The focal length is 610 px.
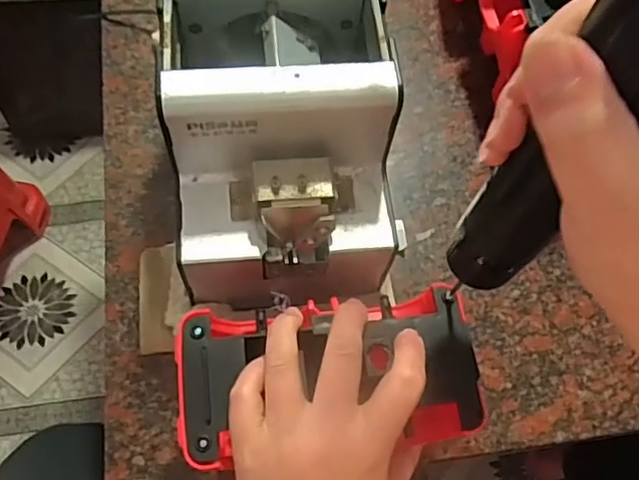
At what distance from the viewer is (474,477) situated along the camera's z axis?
1022 millimetres

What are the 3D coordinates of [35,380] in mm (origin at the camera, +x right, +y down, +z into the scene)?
(-504, 249, 1081)

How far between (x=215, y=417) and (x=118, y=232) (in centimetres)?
18.9

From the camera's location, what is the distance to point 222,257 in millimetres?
340

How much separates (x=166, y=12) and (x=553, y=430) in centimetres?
34.7

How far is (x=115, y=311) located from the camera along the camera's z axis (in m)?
0.409

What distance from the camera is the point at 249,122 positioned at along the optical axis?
12.57 inches

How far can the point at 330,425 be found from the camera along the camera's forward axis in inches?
11.01

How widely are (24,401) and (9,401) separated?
0.081 feet

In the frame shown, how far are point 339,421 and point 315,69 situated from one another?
0.572 feet

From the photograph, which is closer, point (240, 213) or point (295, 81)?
point (295, 81)

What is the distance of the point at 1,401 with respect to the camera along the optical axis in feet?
3.465

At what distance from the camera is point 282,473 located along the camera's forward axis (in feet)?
0.909

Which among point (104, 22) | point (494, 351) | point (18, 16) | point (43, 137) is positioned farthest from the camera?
point (43, 137)

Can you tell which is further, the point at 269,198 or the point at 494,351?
the point at 494,351

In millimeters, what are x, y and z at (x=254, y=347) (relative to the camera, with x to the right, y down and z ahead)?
(-34, 56, 318)

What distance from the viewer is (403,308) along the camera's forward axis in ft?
1.141

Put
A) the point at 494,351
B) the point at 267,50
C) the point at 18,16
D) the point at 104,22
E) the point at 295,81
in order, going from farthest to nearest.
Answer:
the point at 18,16 → the point at 104,22 → the point at 494,351 → the point at 267,50 → the point at 295,81

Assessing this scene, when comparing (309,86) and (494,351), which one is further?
(494,351)

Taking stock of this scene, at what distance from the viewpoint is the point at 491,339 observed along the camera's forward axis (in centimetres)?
41.7

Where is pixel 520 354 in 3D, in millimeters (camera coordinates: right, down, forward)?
(136, 78, 415)

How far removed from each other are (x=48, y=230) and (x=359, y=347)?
1.045m

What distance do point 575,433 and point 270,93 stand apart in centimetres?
29.1
